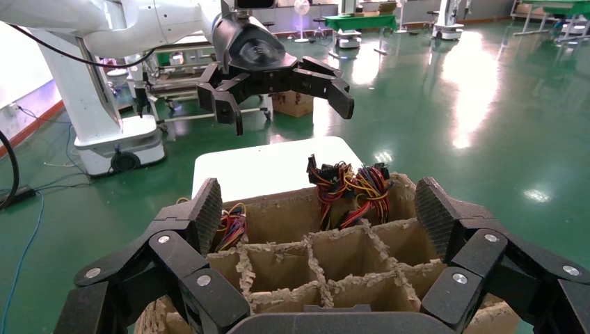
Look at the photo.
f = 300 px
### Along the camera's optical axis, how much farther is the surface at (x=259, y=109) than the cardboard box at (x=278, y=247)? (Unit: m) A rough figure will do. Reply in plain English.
How much farther the surface at (x=259, y=109) is than the cardboard box at (x=278, y=247) from the camera: 2.9m.

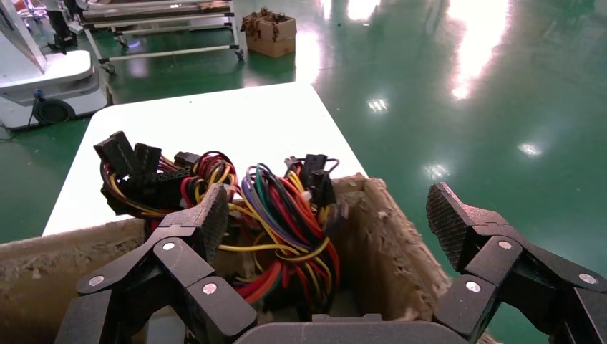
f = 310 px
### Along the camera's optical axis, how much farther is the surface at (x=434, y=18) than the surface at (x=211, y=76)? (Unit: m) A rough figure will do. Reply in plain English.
How much farther the surface at (x=434, y=18) is than the surface at (x=211, y=76) from the camera: 1.0m.

